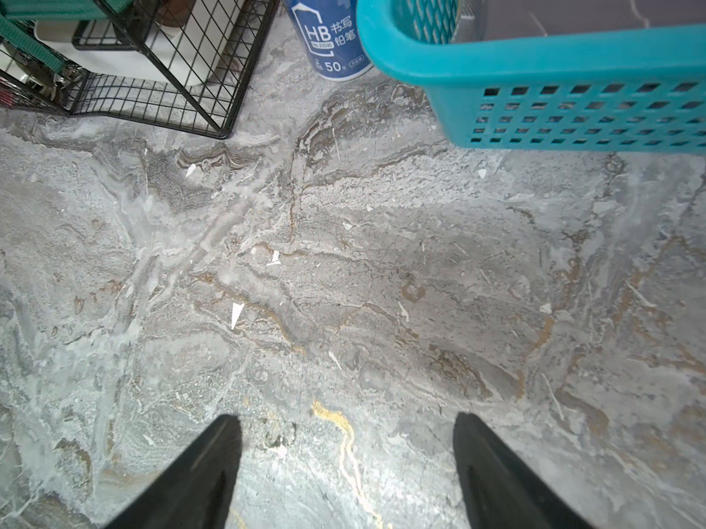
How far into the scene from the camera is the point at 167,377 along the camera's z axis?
0.237 m

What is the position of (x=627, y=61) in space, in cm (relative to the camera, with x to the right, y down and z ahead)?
(8.3, -5.7, 8.9)

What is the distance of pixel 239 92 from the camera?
0.267 m

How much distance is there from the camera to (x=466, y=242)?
0.193m

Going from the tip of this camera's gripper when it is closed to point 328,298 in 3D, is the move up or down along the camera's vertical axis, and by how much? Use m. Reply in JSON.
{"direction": "up", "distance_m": 0.027}

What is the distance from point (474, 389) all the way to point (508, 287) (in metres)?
0.061

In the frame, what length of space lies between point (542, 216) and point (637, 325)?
0.240 feet

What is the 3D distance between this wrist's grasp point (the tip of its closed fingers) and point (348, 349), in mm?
106

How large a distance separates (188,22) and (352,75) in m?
0.129

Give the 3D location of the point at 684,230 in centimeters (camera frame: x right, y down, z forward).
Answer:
(18.2, -1.8, 16.2)

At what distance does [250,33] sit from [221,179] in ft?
0.448

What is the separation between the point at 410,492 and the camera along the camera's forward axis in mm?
175

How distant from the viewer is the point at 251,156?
0.256 m

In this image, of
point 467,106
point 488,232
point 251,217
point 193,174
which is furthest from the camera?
point 193,174

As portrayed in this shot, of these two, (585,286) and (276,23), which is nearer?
(585,286)

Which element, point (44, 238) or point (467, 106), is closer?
point (467, 106)

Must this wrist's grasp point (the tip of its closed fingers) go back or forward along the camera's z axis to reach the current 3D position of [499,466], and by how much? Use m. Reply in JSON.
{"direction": "back", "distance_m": 0.019}

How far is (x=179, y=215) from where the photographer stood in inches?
10.51

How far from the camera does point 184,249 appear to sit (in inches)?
10.15

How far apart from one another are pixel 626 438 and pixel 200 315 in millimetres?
282

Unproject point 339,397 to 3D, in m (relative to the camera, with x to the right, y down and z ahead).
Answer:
(-0.009, 0.082, 0.197)

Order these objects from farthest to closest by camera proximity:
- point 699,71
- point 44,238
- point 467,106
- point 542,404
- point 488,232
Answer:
point 44,238 → point 488,232 → point 542,404 → point 467,106 → point 699,71

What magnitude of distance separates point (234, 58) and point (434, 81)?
0.254 meters

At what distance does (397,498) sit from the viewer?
0.579 feet

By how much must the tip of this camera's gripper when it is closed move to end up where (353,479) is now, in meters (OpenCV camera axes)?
(-0.001, 0.075, 0.090)

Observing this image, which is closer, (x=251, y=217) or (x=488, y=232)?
(x=488, y=232)

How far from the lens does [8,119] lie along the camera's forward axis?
383 mm
